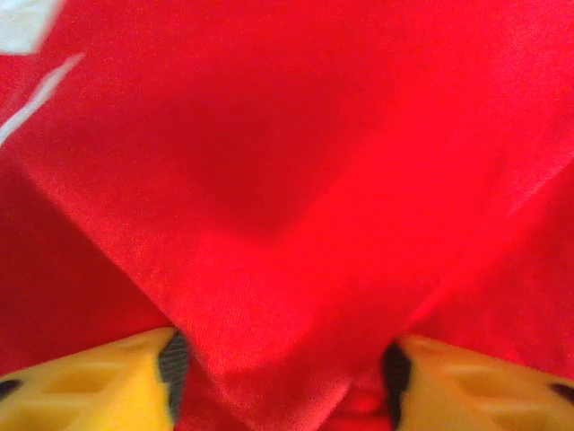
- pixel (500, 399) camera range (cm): 6.0
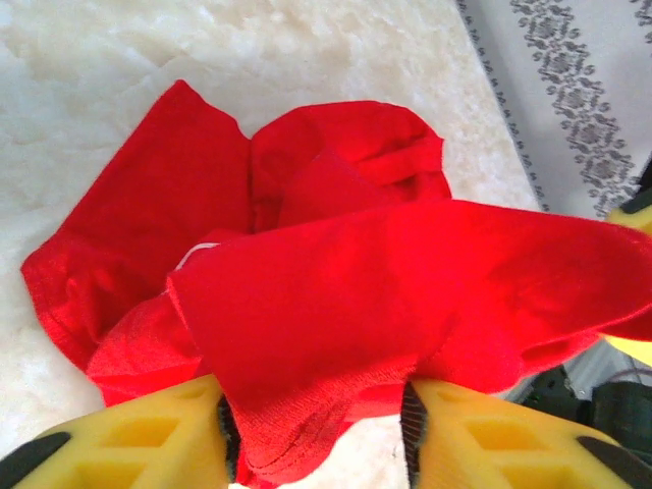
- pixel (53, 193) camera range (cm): 26.4
